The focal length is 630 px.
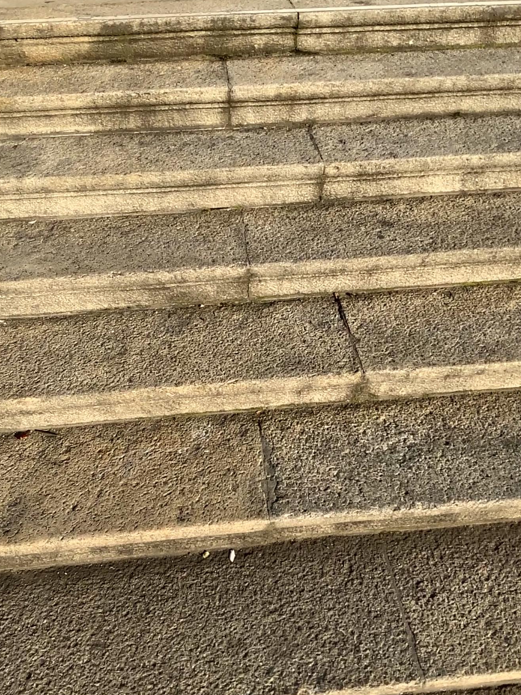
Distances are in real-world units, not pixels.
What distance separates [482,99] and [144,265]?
124cm

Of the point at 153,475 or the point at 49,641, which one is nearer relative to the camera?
the point at 49,641

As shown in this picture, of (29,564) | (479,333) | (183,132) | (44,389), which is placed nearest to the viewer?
(29,564)

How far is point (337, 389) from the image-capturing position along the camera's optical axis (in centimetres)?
155

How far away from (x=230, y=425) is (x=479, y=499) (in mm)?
610

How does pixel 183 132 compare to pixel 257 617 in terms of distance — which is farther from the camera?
pixel 183 132

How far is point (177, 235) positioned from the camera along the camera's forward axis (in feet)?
5.86

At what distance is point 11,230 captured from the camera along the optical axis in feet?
5.97

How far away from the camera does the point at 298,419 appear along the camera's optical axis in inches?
62.7

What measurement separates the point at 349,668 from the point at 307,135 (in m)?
1.51

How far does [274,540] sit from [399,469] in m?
0.33

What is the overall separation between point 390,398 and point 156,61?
1452mm

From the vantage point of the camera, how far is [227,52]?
2.18 m

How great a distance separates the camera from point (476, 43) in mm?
2245

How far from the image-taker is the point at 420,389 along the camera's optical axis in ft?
5.15

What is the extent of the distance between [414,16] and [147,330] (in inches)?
57.9

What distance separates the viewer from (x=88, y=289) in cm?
167

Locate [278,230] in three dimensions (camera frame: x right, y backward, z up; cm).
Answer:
(5, -180, 34)

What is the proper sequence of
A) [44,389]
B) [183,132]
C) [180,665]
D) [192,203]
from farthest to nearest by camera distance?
[183,132], [192,203], [44,389], [180,665]

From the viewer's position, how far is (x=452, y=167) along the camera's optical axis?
1933 mm

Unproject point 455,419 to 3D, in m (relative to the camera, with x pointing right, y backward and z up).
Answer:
(0.49, -1.57, -0.18)

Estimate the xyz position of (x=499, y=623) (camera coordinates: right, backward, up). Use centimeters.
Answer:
(49, -128, -57)
